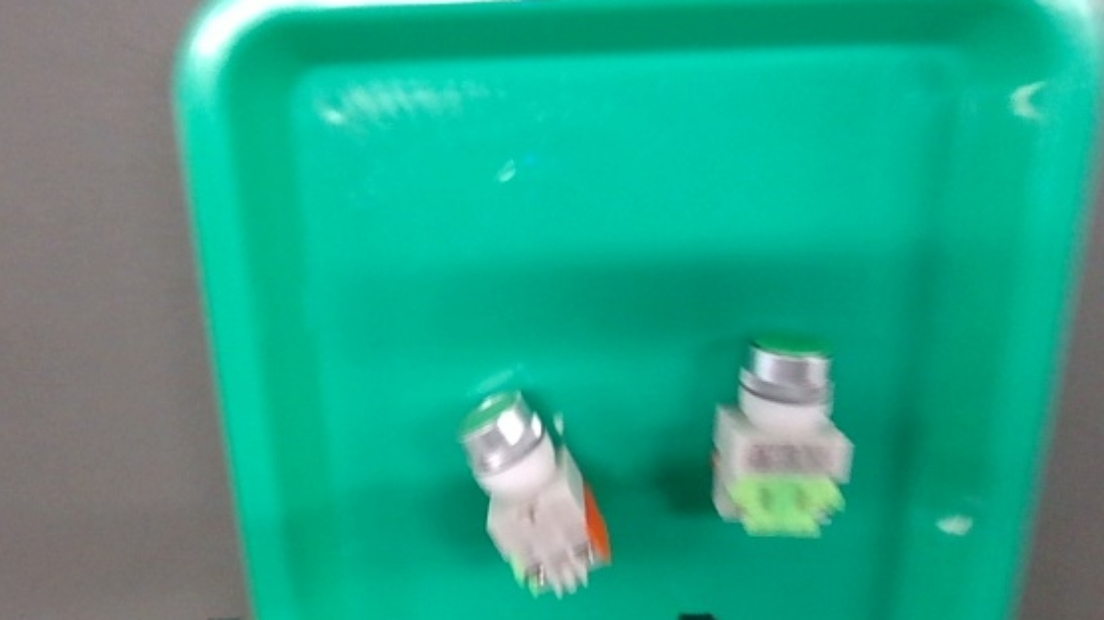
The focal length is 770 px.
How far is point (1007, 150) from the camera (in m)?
0.23
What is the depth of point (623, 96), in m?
0.24
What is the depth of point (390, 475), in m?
0.29
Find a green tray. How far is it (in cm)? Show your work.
Pixel: (561, 173)
Edges: (226, 414), (1055, 381)
Size in pixels = sqrt((1055 - 226)^2 + (414 - 381)^2) = 830 px
Actual size ≈ 26.2 cm
Distance from the camera = focal length * actual size / size in pixels = 770 * 26.2 / 830 = 24.3 cm
